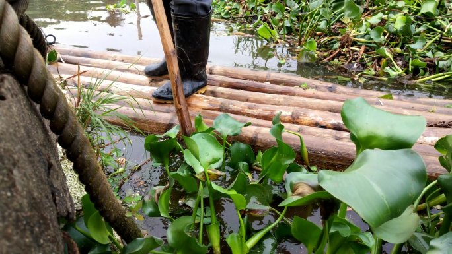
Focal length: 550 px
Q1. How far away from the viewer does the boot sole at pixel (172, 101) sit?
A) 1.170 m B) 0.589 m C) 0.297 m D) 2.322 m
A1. D

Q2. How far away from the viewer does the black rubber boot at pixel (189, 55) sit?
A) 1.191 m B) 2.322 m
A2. B

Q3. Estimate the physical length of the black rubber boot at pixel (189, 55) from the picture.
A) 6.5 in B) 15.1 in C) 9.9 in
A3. B

